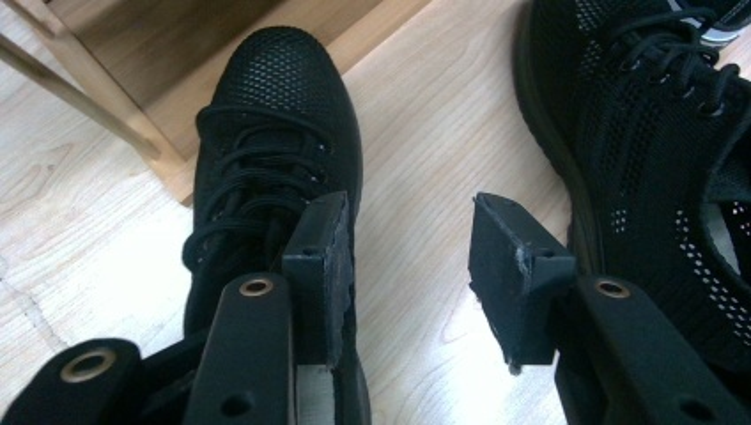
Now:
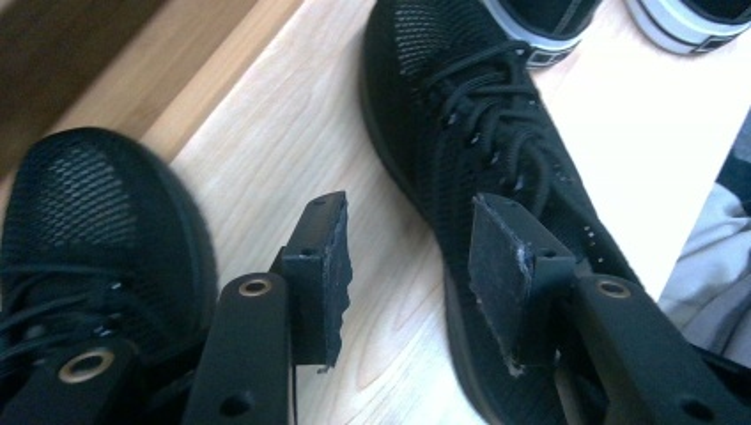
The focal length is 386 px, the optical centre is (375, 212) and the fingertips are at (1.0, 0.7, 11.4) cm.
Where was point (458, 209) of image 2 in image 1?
[629, 147]
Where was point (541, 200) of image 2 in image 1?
[743, 128]
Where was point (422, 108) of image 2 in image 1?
[598, 59]
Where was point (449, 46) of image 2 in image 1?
[634, 7]
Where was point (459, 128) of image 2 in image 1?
[646, 71]
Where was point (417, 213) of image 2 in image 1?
[550, 166]
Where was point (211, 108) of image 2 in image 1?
[377, 43]
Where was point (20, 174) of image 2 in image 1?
[238, 50]
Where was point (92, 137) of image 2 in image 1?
[294, 34]
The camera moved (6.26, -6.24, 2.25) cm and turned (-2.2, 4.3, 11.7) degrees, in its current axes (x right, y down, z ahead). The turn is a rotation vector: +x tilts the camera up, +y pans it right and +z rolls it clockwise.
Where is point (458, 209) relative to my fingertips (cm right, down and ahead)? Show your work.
In image 1: (629, 147)
Lens distortion: small
Without the rotation = (629, 147) rotated by (2.2, -4.3, -11.7) degrees = (573, 89)
Shift in y = 89 − 209 = -120 px
Pixels from centre = 89 − 212 = -123 px
Depth = (focal length × move down − pixels from centre × move ahead) / shift = (386 × (-6.24) − (-123) × 2.25) / (-120) = (-2408.64 − (-276.75)) / (-120) = -2131.89 / (-120) = 17.8 cm
Right of the camera = (x − centre x) × depth / focal length = (458 − 375) × 17.8 / 386 = 3.8 cm
Down from the camera = (y − centre y) × depth / focal length = (209 − 212) × 17.8 / 386 = -0.1 cm
From the fingertips = (right, down, depth) − fingertips = (3.8, -0.1, 17.8) − (1.0, 0.7, 11.4) = (2.8, -0.8, 6.4) cm
Between the fingers? no
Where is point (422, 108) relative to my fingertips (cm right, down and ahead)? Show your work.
In image 1: (598, 59)
Lens distortion: small
Without the rotation = (598, 59) rotated by (2.2, -4.3, -11.7) degrees = (529, 9)
Shift in x = 529 − 422 = 107 px
Pixels from centre = 529 − 375 = 154 px
Depth = (focal length × move right − pixels from centre × move ahead) / shift = (386 × 6.26 − 154 × 2.25) / 107 = (2416.36 − 346.5) / 107 = 2069.86 / 107 = 19.3 cm
Right of the camera = (x − centre x) × depth / focal length = (422 − 375) × 19.3 / 386 = 2.4 cm
Down from the camera = (y − centre y) × depth / focal length = (108 − 212) × 19.3 / 386 = -5.2 cm
From the fingertips = (right, down, depth) − fingertips = (2.4, -5.2, 19.3) − (1.0, 0.7, 11.4) = (1.4, -5.9, 7.9) cm
Between the fingers? no
